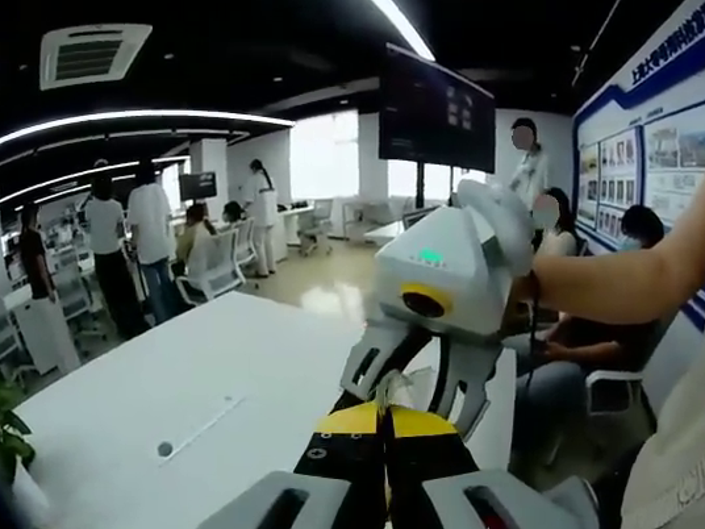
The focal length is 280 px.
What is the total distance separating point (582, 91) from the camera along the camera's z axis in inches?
88.47

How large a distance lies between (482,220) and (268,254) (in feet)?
12.933

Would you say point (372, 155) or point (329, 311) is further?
point (372, 155)

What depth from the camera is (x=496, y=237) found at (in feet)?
0.387

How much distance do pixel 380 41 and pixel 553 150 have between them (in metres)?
3.132

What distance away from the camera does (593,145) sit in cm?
227.1

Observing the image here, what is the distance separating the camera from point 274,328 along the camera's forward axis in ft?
2.936

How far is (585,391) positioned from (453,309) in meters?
1.077

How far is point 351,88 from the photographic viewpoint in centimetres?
393.0

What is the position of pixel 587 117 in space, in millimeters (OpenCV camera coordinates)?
(3087, -2068, 2357)

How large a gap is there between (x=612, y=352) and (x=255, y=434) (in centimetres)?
115.7

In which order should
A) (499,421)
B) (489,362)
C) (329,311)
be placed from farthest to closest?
1. (329,311)
2. (499,421)
3. (489,362)

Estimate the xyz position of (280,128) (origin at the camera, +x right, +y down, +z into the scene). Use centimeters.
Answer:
(-168.7, -307.1, 566.0)

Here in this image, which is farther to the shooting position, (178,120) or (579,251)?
(178,120)

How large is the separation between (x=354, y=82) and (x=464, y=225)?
15.215ft

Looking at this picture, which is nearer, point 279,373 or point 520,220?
point 520,220

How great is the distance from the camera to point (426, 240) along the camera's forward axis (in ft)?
0.411

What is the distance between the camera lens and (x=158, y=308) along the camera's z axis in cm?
227.3

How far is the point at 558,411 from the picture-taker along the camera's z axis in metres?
0.726

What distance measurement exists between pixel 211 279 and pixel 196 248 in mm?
297

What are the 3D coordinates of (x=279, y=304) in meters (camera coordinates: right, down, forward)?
(-0.291, 0.156, 1.072)

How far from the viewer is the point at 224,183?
6318 millimetres

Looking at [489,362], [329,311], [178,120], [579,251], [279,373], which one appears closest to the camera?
[489,362]
